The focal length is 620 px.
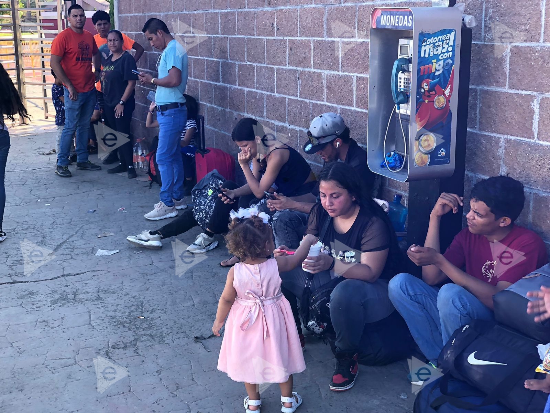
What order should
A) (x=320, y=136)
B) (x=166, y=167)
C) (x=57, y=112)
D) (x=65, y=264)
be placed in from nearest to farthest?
(x=320, y=136) < (x=65, y=264) < (x=166, y=167) < (x=57, y=112)

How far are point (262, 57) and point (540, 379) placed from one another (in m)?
4.38

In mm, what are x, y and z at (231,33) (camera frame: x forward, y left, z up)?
(6629, 461, 1842)

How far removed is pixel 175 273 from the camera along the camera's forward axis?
5188 mm

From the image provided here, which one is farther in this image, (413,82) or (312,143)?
(312,143)

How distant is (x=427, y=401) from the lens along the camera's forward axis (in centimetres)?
291

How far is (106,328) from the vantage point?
4.26 meters

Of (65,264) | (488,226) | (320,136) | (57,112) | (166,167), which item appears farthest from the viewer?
(57,112)

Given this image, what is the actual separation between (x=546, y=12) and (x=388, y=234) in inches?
56.5

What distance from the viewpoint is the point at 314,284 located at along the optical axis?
385 cm

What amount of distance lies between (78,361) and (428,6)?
3148mm

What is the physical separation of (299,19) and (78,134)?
4.20 m

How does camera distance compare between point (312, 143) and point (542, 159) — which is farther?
point (312, 143)

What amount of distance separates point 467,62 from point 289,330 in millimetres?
1834

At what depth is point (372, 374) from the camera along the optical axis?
3639mm

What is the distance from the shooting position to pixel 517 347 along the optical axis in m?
2.71

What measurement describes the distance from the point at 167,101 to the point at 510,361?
487 cm

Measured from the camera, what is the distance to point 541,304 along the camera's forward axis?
267 cm

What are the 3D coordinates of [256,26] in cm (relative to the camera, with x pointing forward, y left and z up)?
(613, 19, 178)

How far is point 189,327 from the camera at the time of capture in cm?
426

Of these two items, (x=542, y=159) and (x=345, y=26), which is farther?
(x=345, y=26)

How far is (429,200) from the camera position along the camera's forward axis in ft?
12.2

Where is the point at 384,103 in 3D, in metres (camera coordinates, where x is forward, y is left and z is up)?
(4.26, -0.75, 0.70)
